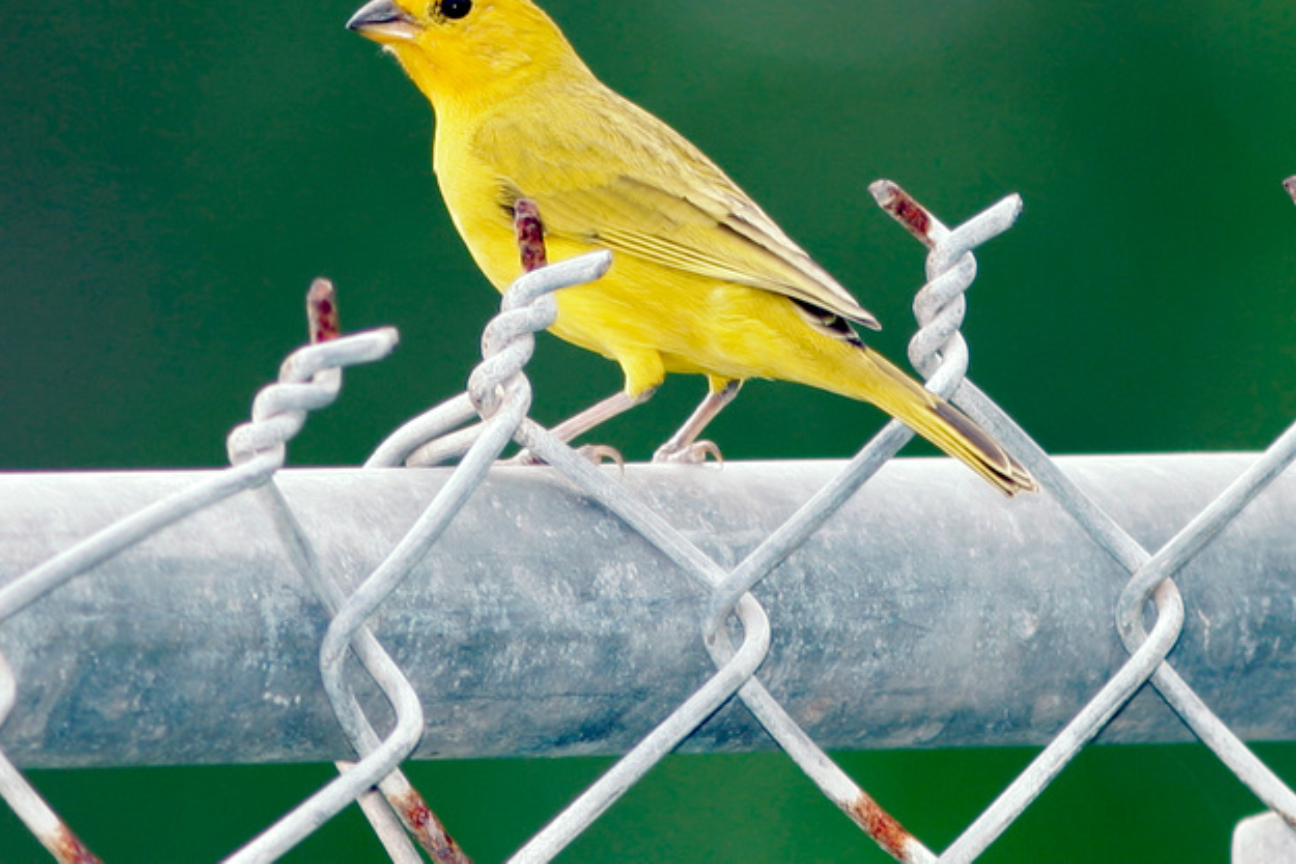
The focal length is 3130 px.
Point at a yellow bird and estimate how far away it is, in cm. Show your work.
Pixel: (639, 216)
Opposite edges: (365, 5), (1031, 490)
Size in pixels = √((1031 - 365)² + (490 - 5)²) = 824 px
Physical size ≈ 13.2 cm
Depth = focal length × physical size / size in pixels = 3130 × 13.2 / 824 = 50.1 cm
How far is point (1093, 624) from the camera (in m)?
0.334
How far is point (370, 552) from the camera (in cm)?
30.7
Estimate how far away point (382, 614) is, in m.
0.308
